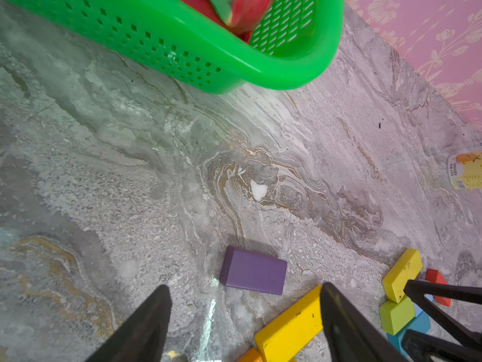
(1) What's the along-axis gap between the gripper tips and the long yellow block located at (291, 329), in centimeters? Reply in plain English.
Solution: Only counting the approach direction, the long yellow block located at (291, 329) is forward of the fingertip plane by 4.8 centimeters.
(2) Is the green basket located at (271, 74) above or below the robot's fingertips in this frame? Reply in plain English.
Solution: The green basket located at (271, 74) appears above the robot's fingertips in the frame.
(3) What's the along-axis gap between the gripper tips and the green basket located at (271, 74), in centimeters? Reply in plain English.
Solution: Only counting the approach direction, the green basket located at (271, 74) is forward of the fingertip plane by 5.5 centimeters.
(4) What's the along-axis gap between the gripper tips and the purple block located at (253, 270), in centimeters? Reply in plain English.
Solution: Only counting the approach direction, the purple block located at (253, 270) is forward of the fingertip plane by 6.3 centimeters.
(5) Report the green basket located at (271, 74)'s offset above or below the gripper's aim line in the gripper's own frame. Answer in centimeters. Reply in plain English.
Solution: The gripper's vertical error to the green basket located at (271, 74), expressed in its own frame, is 8.5 centimeters up.
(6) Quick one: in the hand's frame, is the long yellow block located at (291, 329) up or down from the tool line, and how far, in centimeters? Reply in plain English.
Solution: The up/down move of the end effector in its own frame that lines it up with the long yellow block located at (291, 329) is 11.7 centimeters down.
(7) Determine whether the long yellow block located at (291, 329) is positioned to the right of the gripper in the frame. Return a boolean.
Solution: true
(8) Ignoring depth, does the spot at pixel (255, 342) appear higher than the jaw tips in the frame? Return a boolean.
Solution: False.
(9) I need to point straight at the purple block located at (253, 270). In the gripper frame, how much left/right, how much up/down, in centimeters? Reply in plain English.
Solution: In the gripper's frame, pointing the fingers straight at the purple block located at (253, 270) calls for a shift of 0.7 centimeters right and 6.1 centimeters down.
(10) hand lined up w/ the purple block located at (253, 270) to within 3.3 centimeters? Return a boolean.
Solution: false
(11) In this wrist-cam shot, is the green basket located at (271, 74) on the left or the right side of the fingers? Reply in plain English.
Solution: The green basket located at (271, 74) is positioned to the gripper's right.
